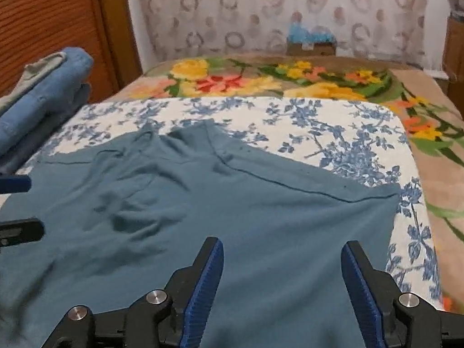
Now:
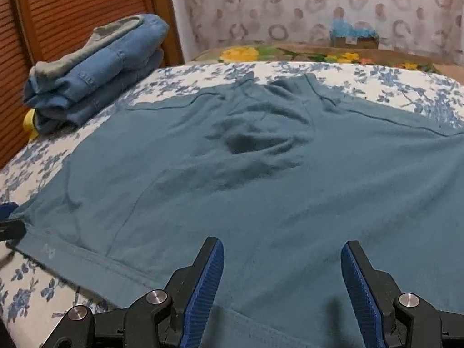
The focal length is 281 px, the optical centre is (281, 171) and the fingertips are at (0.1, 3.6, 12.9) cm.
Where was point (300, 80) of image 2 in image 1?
[197, 129]
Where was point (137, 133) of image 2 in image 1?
[47, 194]
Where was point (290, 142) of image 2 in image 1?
[157, 224]
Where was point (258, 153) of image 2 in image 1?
[127, 237]
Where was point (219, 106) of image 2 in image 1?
[113, 166]
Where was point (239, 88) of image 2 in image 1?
[137, 142]
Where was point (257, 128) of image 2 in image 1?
[132, 205]
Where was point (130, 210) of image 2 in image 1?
[30, 286]
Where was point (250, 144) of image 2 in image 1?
[123, 224]
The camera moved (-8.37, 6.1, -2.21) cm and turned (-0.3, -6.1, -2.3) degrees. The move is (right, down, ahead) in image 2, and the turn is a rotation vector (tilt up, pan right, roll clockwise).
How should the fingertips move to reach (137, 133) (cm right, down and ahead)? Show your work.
Same point in image 1: (47, 194)
Lens distortion: too large to triangulate
Depth ≈ 29.6 cm
Right of the camera ≈ -16.9 cm
Down from the camera ≈ -4.5 cm
From the fingertips = (right, down, depth) - fingertips = (-16.9, -4.5, 29.6) - (0.1, 3.6, 12.9) = (-17.0, -8.1, 16.7) cm
Between the fingers? no
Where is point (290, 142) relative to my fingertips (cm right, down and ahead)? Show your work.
Same point in image 1: (157, 224)
Lens distortion: too large to triangulate
Depth ≈ 23.4 cm
Right of the camera = (x - centre x) × depth / focal length = (290 - 281) × 23.4 / 281 = 0.7 cm
Down from the camera = (y - centre y) × depth / focal length = (142 - 171) × 23.4 / 281 = -2.4 cm
From the fingertips = (right, down, depth) - fingertips = (0.7, -2.4, 23.4) - (0.1, 3.6, 12.9) = (0.6, -6.0, 10.5) cm
Between the fingers? no
